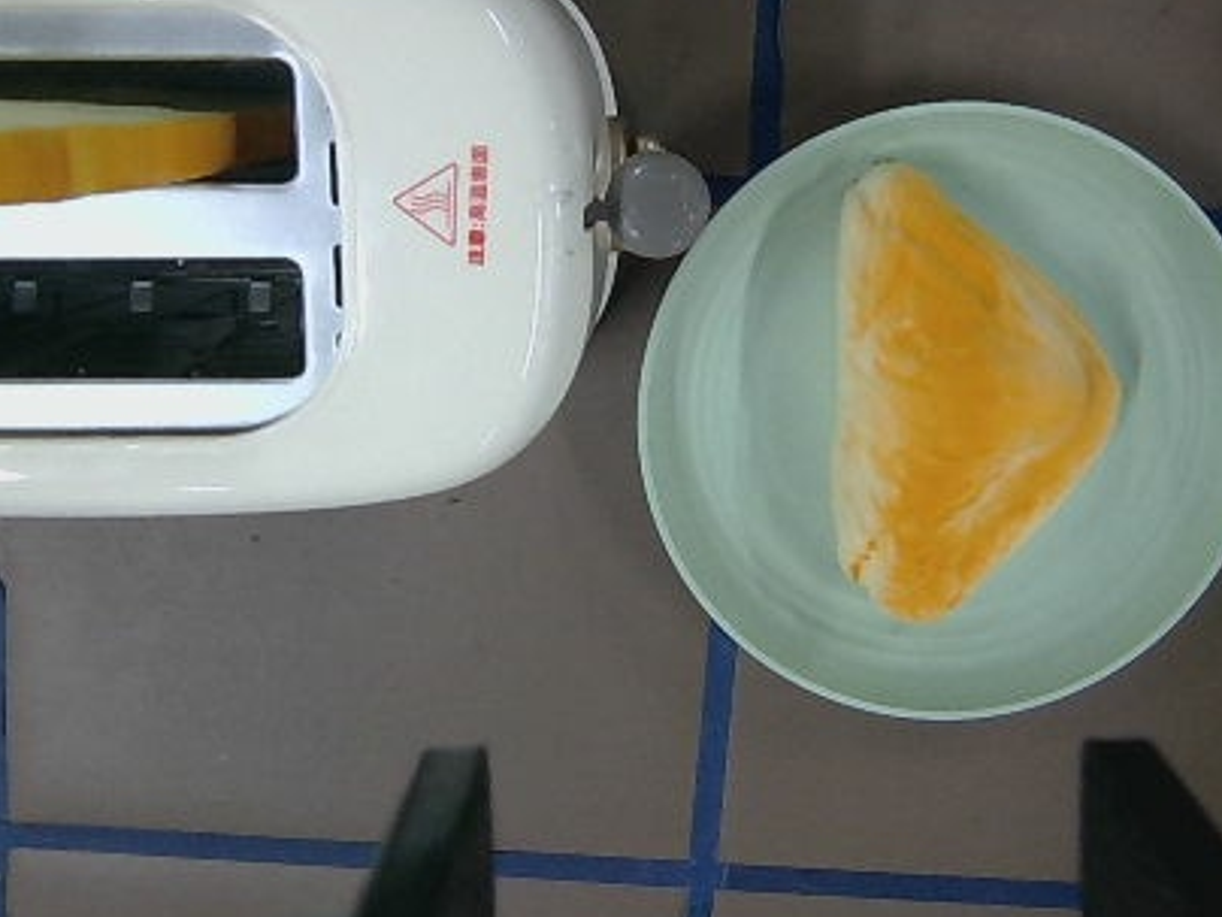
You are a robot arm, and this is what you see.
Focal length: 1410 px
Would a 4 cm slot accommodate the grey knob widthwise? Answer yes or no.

Yes.

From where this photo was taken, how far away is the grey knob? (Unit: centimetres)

31.3 cm.

